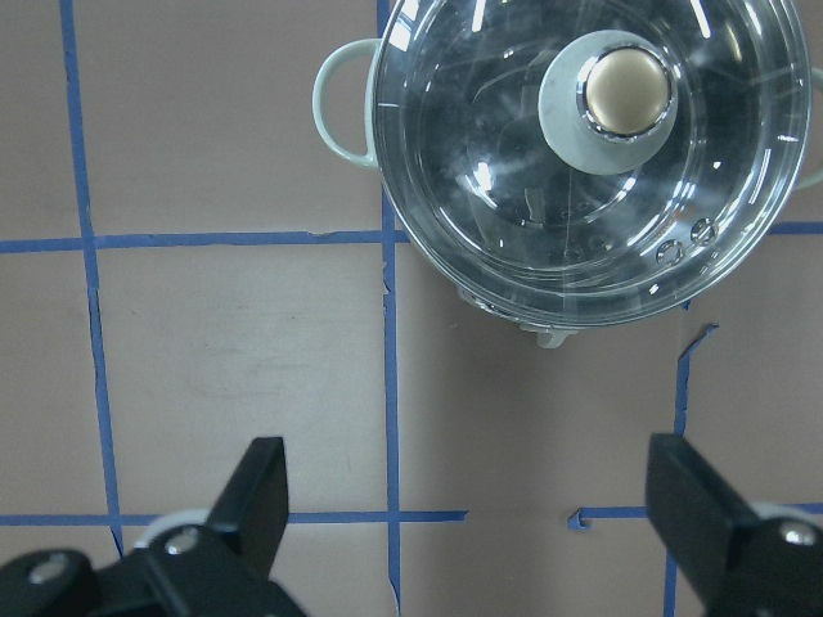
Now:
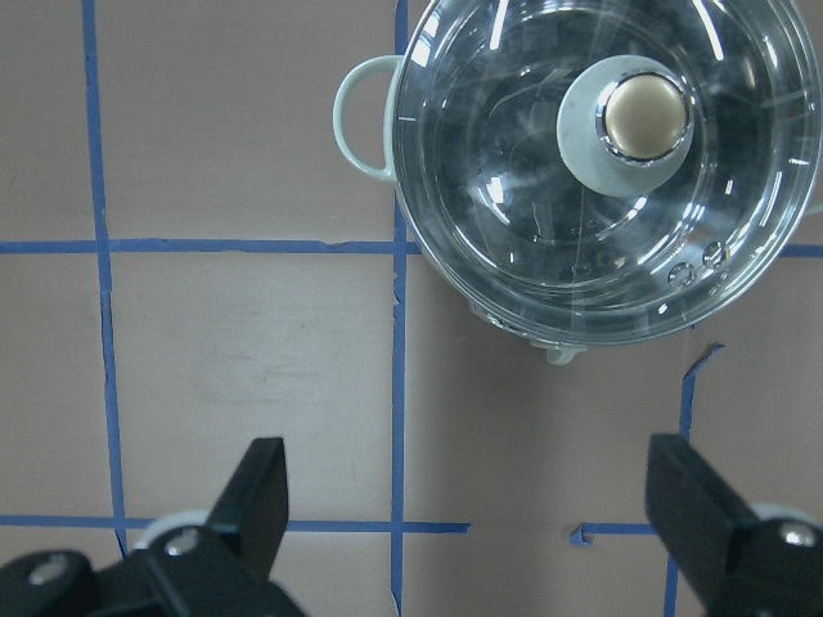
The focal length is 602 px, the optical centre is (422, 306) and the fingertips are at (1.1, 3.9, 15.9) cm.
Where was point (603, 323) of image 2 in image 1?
[594, 304]
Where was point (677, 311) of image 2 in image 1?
[668, 290]
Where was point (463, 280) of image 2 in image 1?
[452, 267]
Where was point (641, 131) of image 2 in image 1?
[623, 106]
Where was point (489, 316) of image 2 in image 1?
[478, 302]
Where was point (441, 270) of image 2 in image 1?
[428, 257]
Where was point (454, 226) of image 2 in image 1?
[441, 212]
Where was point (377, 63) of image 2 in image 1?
[355, 47]
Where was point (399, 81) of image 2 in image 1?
[378, 64]
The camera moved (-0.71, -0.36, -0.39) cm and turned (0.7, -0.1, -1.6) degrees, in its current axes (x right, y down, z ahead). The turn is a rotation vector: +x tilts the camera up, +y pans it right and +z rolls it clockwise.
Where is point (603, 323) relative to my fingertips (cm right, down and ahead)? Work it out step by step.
Same point in image 1: (594, 304)
Lens distortion: small
With the camera's turn undone = (594, 304) rotated by (-0.7, 0.1, 1.6) degrees = (595, 316)
Disparity in x = 595 - 603 = -8 px, too small to triangulate
Depth by eye ≈ 35.3 cm
Right of the camera = (x - centre x) × depth / focal length = (603 - 422) × 35.3 / 602 = 10.6 cm
Down from the camera = (y - centre y) × depth / focal length = (323 - 306) × 35.3 / 602 = 1.0 cm
From the fingertips = (right, down, depth) - fingertips = (10.6, 1.0, 35.3) - (1.1, 3.9, 15.9) = (9.5, -2.9, 19.4) cm
Would closing now pinch that exact spot? no
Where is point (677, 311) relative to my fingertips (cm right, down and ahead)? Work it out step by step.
Same point in image 1: (668, 290)
Lens distortion: small
With the camera's turn undone = (668, 290) rotated by (-0.7, 0.1, 1.6) degrees = (669, 304)
Disparity in x = 669 - 677 = -8 px, too small to triangulate
Depth by eye ≈ 35.1 cm
Right of the camera = (x - centre x) × depth / focal length = (677 - 422) × 35.1 / 602 = 14.9 cm
Down from the camera = (y - centre y) × depth / focal length = (311 - 306) × 35.1 / 602 = 0.3 cm
From the fingertips = (right, down, depth) - fingertips = (14.9, 0.3, 35.1) - (1.1, 3.9, 15.9) = (13.8, -3.6, 19.2) cm
Would closing now pinch that exact spot? no
